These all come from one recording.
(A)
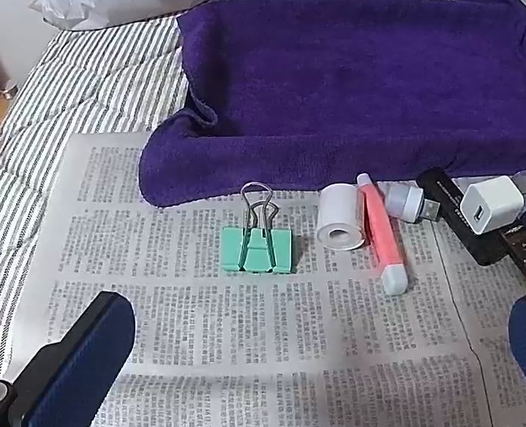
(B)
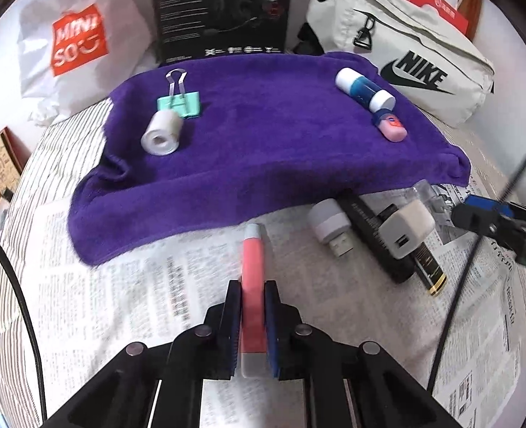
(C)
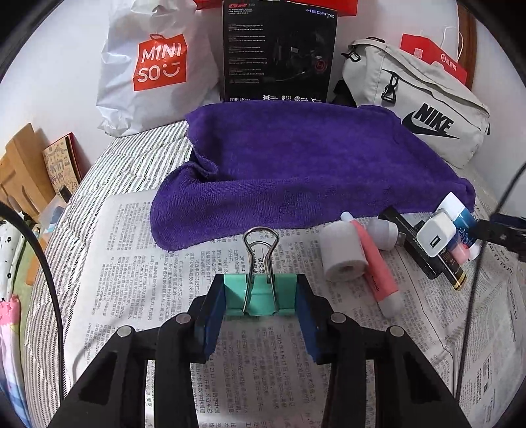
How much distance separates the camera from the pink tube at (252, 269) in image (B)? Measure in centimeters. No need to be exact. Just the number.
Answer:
12
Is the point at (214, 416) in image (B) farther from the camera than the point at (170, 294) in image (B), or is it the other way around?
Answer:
point at (170, 294) in image (B)
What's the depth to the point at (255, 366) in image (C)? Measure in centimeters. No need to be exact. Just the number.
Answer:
9
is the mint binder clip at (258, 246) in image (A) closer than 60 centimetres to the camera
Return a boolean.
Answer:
True
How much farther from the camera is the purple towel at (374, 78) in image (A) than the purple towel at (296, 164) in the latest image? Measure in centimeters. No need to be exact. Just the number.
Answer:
17
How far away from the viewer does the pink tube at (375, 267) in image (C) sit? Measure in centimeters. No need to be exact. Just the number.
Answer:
12
